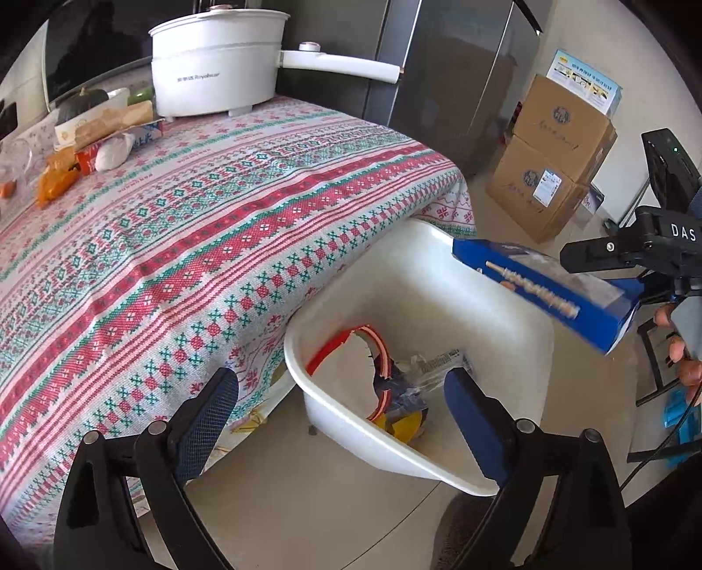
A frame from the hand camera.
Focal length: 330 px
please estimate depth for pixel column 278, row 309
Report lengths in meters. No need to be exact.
0.15 m

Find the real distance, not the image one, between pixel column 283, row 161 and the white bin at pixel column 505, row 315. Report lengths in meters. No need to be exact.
0.30 m

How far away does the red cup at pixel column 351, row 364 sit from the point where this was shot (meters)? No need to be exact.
0.28 m

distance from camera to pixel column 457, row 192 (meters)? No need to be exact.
0.32 m

